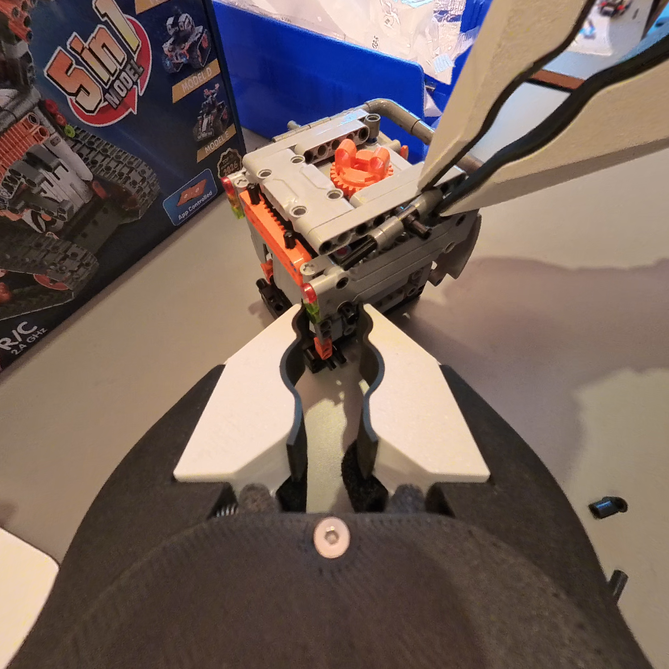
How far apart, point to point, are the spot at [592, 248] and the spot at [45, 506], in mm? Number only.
425
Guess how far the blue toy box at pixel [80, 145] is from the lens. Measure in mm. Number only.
169
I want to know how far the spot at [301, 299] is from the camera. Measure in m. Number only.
0.138
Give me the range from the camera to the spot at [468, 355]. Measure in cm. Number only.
20.4
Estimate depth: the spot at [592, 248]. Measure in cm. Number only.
24.7
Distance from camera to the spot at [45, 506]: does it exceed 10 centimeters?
Yep
